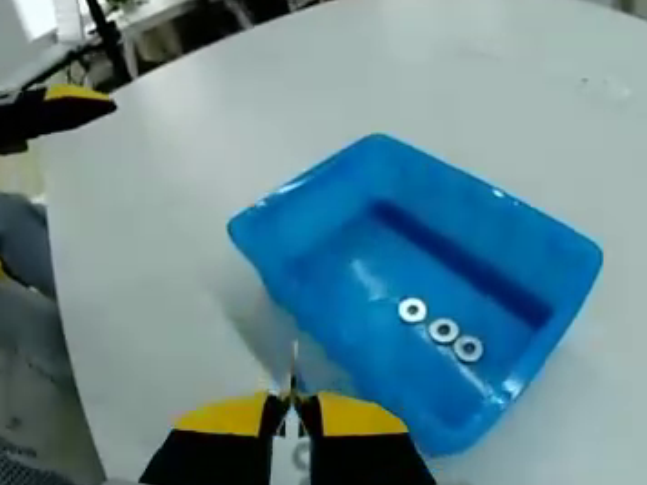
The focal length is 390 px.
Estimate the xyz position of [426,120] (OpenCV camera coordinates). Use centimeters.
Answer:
(10.1, -11.5, 35.0)

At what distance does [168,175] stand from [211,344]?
0.214 m

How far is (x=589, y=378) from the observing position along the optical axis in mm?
159

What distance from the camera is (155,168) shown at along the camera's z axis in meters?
0.380

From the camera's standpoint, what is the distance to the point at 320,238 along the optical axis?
10.12 inches

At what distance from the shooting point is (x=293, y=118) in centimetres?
39.4

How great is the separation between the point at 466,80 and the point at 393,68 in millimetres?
99

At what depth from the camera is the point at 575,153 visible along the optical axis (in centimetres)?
27.9

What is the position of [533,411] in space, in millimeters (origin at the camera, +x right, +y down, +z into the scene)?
(105, 85, 158)

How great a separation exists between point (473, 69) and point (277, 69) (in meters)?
0.275

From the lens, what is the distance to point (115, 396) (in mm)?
198

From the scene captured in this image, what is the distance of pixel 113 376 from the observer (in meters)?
0.208

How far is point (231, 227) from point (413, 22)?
577 mm

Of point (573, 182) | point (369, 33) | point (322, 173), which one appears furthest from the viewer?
point (369, 33)

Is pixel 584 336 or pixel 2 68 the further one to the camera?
pixel 2 68

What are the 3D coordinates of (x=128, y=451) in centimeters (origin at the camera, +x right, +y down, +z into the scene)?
(-10.5, 12.0, 17.2)

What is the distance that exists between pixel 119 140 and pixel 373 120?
1.116 ft

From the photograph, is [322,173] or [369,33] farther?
[369,33]

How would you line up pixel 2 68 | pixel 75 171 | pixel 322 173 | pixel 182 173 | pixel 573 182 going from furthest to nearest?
pixel 2 68 > pixel 75 171 > pixel 182 173 > pixel 573 182 > pixel 322 173

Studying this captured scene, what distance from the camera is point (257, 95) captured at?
0.460m

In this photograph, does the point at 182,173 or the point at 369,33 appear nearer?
the point at 182,173

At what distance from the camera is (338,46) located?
54.6 centimetres

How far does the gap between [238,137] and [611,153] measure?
37.4cm
